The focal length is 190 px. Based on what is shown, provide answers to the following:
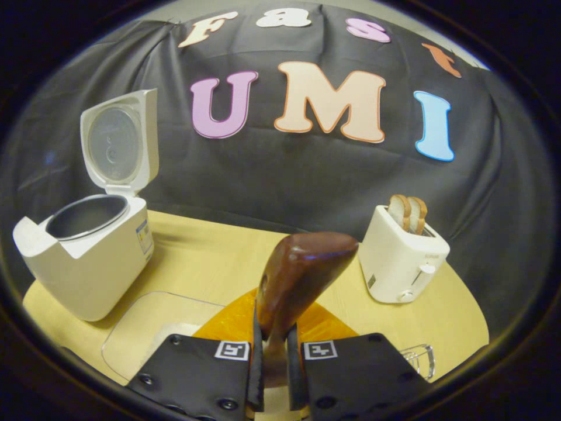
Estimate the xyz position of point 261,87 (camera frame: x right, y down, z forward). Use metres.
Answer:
(-0.061, -0.475, 0.505)

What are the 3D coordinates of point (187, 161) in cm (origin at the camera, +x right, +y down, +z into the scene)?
(-35.7, -21.6, 63.7)

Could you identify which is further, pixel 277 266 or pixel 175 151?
pixel 175 151

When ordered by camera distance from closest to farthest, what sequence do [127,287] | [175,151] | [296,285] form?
[296,285] → [127,287] → [175,151]

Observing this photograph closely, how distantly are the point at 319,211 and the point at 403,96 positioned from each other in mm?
585

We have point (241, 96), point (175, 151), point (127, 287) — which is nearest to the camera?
point (127, 287)

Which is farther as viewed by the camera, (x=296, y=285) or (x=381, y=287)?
(x=381, y=287)

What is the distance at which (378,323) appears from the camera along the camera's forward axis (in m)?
0.25

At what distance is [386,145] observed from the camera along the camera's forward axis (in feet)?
1.68

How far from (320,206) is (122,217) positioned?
573mm

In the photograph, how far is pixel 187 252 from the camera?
41.6 centimetres

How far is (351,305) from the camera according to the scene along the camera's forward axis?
11.99 inches

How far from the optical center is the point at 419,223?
12.21 inches

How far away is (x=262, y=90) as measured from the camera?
51.1 cm

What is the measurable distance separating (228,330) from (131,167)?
0.37 metres

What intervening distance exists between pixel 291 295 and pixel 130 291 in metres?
0.39

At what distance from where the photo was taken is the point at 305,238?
73 millimetres

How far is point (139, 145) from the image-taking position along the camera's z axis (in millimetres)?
253

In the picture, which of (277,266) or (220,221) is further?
(220,221)

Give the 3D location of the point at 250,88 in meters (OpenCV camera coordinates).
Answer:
(-0.097, -0.477, 0.508)

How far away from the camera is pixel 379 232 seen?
37.0 centimetres

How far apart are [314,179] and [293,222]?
194 millimetres

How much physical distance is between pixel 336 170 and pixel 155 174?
0.52 meters
